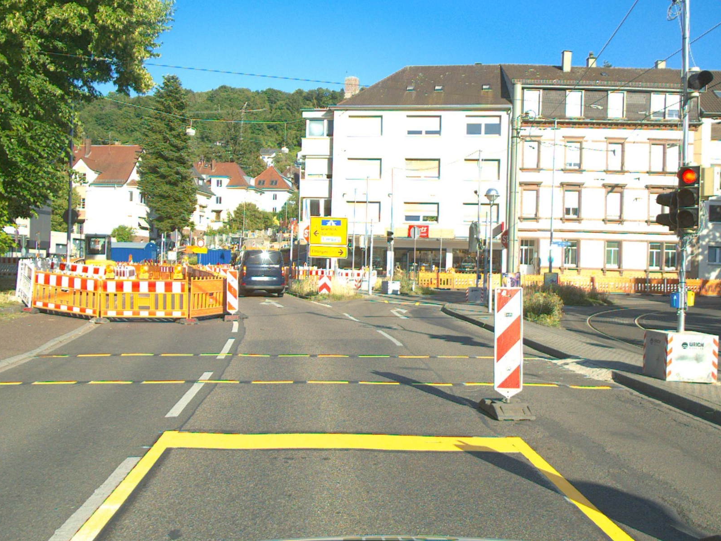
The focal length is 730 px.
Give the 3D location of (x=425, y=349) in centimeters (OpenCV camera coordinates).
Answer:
(117, 136, 1316)

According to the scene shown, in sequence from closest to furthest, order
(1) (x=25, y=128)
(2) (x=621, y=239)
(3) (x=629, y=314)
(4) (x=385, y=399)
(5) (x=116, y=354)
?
(4) (x=385, y=399), (5) (x=116, y=354), (1) (x=25, y=128), (3) (x=629, y=314), (2) (x=621, y=239)

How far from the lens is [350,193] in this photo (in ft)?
174

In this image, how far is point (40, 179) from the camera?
19.4 m

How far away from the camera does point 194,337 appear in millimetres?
14764

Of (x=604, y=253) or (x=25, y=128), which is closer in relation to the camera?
(x=25, y=128)

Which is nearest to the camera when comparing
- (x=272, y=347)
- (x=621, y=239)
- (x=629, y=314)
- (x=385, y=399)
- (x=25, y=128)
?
(x=385, y=399)

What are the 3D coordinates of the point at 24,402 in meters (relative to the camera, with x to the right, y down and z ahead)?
(-3.64, 1.36, 7.90)

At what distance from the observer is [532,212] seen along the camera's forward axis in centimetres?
5132

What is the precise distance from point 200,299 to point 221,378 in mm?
9255

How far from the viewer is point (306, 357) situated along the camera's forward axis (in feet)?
38.9

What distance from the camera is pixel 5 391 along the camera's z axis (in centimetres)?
854

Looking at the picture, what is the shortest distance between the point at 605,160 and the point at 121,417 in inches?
1927

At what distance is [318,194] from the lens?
177 feet

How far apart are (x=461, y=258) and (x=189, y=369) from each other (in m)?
47.0

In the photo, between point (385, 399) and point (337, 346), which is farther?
point (337, 346)

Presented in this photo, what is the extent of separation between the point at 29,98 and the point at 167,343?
965cm

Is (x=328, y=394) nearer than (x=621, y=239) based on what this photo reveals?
Yes

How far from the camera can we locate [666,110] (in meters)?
55.2

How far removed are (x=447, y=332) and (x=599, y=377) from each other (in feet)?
20.2

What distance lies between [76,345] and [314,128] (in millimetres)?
42414

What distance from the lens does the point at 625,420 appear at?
7.31 meters

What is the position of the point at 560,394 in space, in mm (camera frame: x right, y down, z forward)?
(2428, 1429, 8812)
